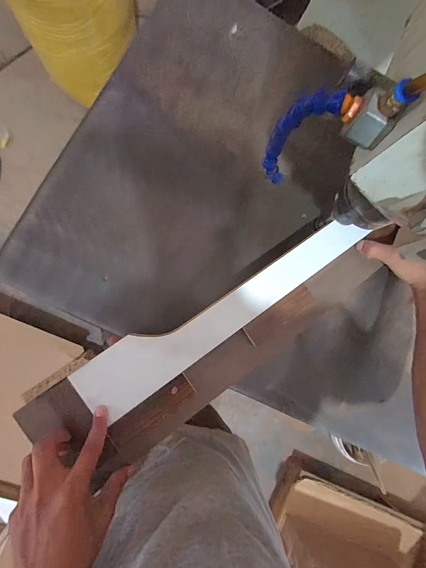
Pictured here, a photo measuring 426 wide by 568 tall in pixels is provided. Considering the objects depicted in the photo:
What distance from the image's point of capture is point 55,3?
2.675 feet

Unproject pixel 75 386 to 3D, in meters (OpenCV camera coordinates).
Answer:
(-0.167, 0.124, 0.314)

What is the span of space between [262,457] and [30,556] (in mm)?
1353

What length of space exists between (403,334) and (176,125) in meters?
0.484

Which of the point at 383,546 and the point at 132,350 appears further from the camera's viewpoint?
the point at 383,546

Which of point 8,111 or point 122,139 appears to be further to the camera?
point 8,111

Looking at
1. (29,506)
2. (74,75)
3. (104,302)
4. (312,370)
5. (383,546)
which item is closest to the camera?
(29,506)

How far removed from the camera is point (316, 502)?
1210 mm

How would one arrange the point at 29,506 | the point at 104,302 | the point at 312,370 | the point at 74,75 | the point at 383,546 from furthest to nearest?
the point at 383,546
the point at 74,75
the point at 312,370
the point at 104,302
the point at 29,506

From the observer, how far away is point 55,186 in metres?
0.357

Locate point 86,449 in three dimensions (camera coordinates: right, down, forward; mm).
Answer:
(-138, 181, 283)

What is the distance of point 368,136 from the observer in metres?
0.182

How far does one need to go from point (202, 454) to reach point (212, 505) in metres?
0.117

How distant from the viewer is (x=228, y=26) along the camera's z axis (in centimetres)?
42.0

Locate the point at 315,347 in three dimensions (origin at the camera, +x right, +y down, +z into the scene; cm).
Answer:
(15.8, 9.8, 40.0)

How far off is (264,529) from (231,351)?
8.00 inches

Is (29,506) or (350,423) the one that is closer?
(29,506)

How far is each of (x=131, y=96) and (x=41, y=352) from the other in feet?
5.781

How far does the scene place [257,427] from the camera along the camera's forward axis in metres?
1.390

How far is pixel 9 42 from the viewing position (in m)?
1.391

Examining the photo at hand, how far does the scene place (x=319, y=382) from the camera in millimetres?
403

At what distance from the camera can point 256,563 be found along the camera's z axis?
0.242 m

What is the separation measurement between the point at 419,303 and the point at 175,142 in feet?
1.398
